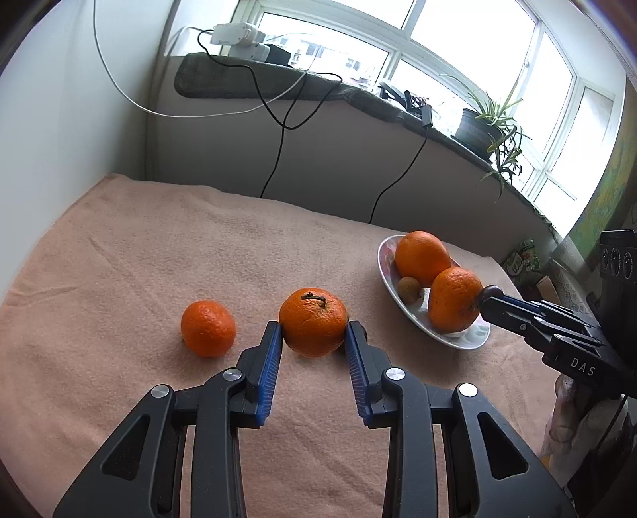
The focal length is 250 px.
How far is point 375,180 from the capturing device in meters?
0.478

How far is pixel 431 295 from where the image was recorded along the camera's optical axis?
239mm

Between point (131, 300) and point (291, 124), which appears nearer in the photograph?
point (131, 300)

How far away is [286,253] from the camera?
10.43 inches

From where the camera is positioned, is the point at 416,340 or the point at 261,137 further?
the point at 261,137

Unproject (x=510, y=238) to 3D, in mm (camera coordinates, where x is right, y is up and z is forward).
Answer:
(720, 98, 683)

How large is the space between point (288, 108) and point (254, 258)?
29.0cm

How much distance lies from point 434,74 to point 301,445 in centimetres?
148.9

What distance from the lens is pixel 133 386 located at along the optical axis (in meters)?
0.116

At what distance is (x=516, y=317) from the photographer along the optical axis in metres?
0.128

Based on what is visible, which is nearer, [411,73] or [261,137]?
[261,137]

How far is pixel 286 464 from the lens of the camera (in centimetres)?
11.7

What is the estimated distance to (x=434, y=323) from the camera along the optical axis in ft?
0.772

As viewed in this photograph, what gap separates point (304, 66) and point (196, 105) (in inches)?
35.65

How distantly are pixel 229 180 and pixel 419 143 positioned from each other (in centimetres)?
39.5

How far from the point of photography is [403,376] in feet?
0.250

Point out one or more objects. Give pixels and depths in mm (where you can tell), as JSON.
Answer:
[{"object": "stemmed tangerine", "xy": [313, 322], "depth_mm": 114}, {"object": "potted plant", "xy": [484, 124]}]

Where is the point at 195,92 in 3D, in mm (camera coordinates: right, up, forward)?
(-206, 301, 311)
